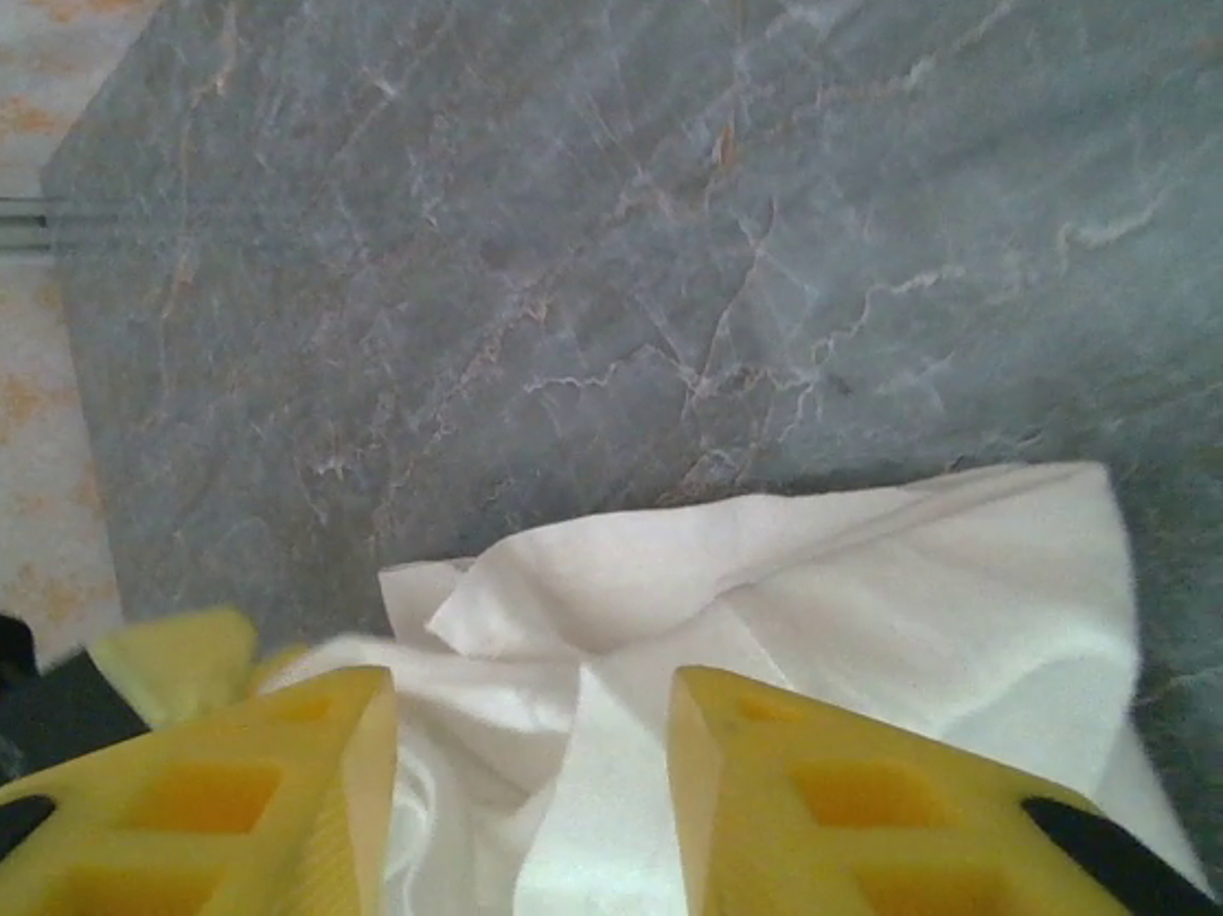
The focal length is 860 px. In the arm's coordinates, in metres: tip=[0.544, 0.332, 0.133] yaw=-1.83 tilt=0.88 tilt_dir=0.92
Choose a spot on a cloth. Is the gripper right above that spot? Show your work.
Cloth: pixel (956, 608)
Where the gripper would land: (895, 532)
Gap right in the picture ≈ 0.013 m
Gap up in the picture ≈ -0.008 m
Picture right, in the arm's axes = (cos(yaw), sin(yaw)) = (cos(-1.83), sin(-1.83)) = (-0.256, -0.967)
Picture up, in the arm's axes = (-sin(yaw), cos(yaw)) = (0.967, -0.256)
Move = gap right · picture right + gap up · picture up = 0.013 · (-0.256, -0.967) + (-0.008) · (0.967, -0.256) = (-0.011, -0.011) m
New position = tip + move = (0.544, 0.332) + (-0.011, -0.011) = (0.533, 0.321) m
Length of the move = √((-0.011)² + (-0.011)²) = 0.016 m
Lined up (within 0.02 m)? 0.016 < 0.02, so yes
